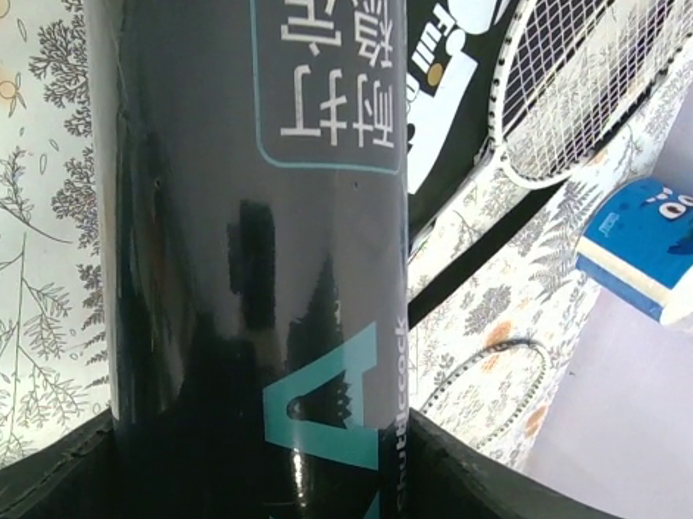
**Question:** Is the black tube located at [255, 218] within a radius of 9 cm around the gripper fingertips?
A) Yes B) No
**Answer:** A

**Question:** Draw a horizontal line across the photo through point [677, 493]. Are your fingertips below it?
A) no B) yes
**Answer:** A

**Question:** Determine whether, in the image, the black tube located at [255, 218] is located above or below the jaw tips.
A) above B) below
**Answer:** A

